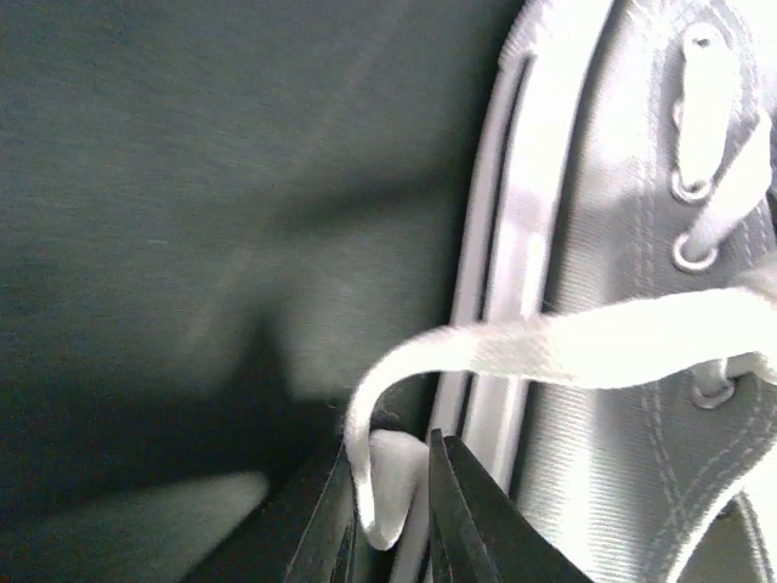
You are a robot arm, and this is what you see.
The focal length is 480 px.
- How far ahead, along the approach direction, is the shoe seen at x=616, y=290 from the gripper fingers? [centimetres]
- 2.1 centimetres
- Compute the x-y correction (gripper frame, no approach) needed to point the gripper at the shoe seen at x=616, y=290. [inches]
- 1.9 inches right, 1.1 inches up
